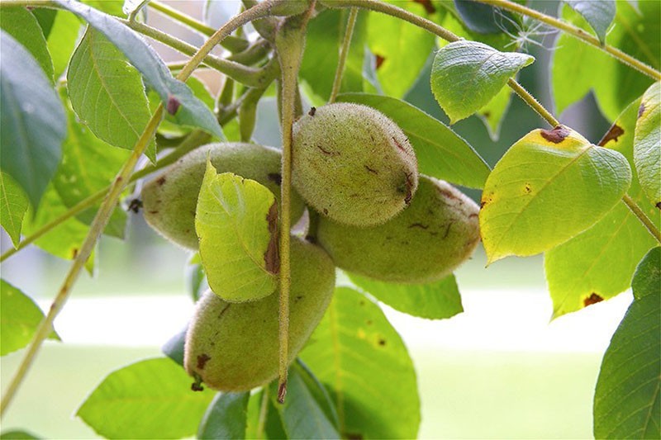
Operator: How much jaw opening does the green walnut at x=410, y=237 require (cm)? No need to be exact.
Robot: 4
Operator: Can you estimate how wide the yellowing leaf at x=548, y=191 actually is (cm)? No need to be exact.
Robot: 3
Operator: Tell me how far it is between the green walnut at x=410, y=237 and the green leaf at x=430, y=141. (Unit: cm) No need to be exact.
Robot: 3
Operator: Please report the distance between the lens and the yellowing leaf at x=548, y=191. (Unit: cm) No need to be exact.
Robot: 39
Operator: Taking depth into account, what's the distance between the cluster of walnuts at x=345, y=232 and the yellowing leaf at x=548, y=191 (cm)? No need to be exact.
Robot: 9
